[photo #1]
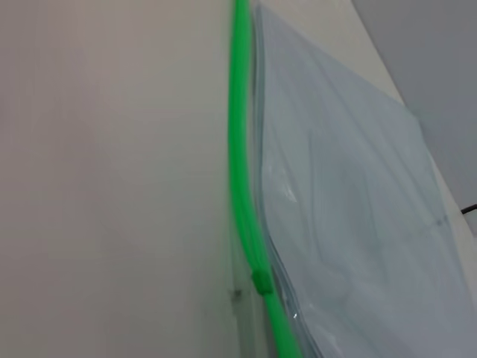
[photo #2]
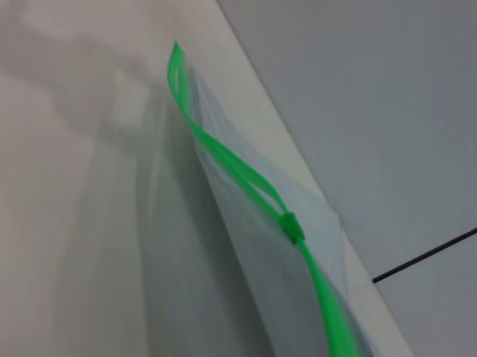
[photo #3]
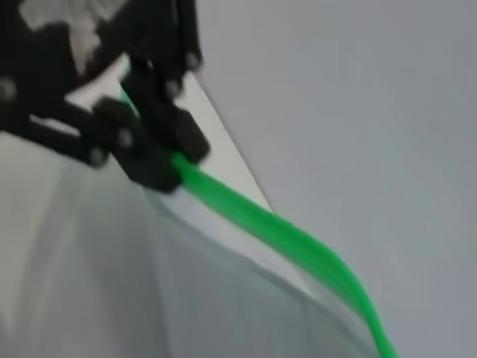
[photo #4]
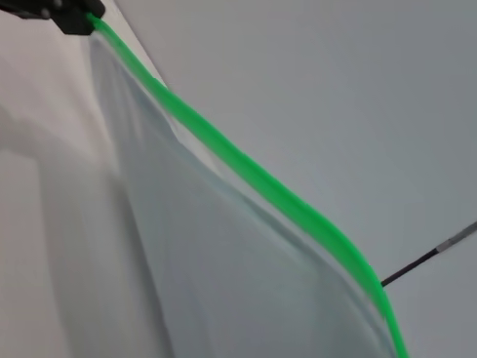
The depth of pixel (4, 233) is 32.0 cm.
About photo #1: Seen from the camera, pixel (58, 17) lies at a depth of 20.8 cm.
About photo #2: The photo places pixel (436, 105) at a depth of 39.1 cm.
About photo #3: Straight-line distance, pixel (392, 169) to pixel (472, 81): 6.1 cm.
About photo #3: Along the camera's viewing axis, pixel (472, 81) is 42.4 cm out.
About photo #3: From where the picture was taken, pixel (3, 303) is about 32.2 cm away.
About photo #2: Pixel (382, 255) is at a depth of 43.3 cm.
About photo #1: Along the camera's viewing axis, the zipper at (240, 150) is 25.6 cm out.
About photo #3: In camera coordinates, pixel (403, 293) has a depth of 45.5 cm.
